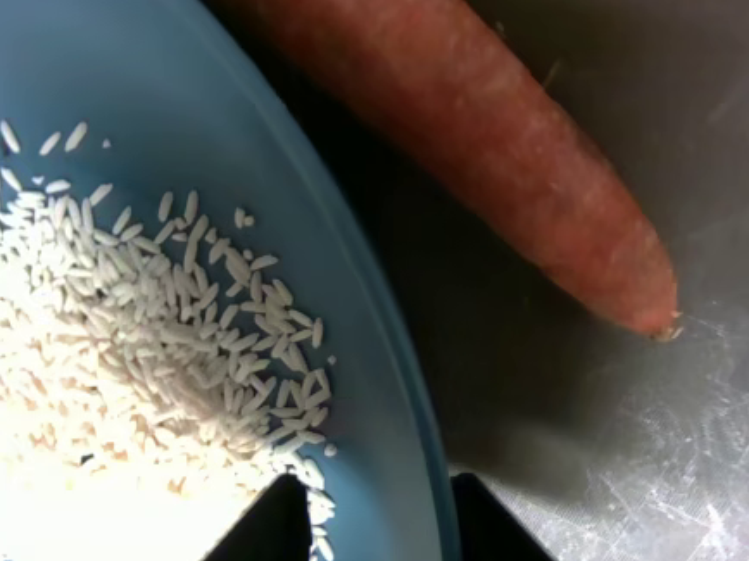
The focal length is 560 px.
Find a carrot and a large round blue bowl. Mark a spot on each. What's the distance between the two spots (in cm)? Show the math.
Carrot: at (397, 50), depth ~ 7.6 cm
Large round blue bowl: at (126, 63), depth ~ 10.3 cm
Difference across the image ~ 5.0 cm
Depth difference = 10.3 - 7.6 = 2.7 cm
Straight-line distance = sqrt(difference across the image**2 + depth difference**2) = sqrt(5.0**2 + 2.7**2) = 5.7 cm
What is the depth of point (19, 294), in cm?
12.4
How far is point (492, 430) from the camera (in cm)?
10.8
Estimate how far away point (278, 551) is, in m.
0.079
